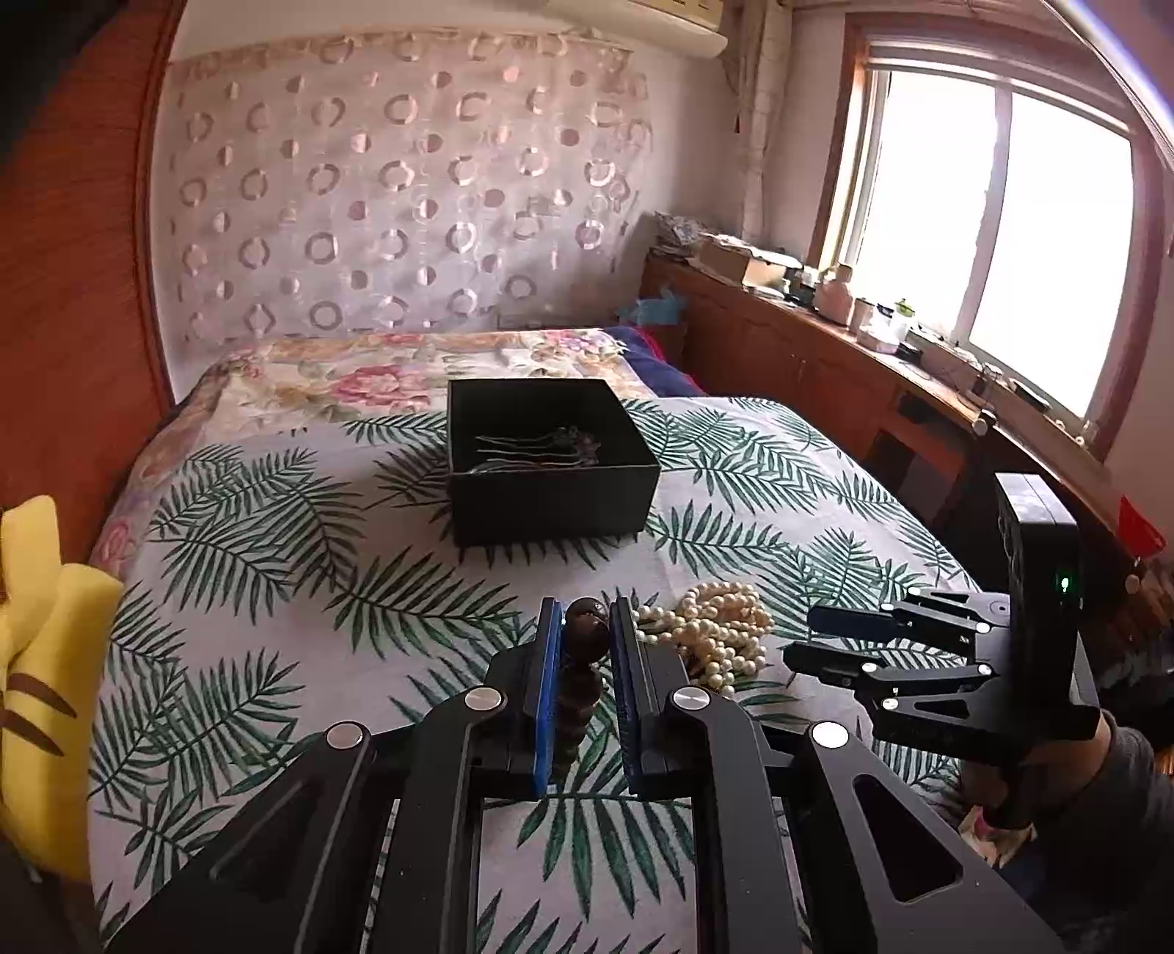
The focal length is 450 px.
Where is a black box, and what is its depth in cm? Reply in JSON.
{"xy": [605, 498], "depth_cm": 27.7}
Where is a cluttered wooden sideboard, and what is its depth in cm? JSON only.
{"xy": [902, 422], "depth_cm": 110.5}
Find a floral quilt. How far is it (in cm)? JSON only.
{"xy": [299, 584], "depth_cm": 22.7}
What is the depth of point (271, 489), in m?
0.285
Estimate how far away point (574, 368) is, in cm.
126.4
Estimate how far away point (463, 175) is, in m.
1.539
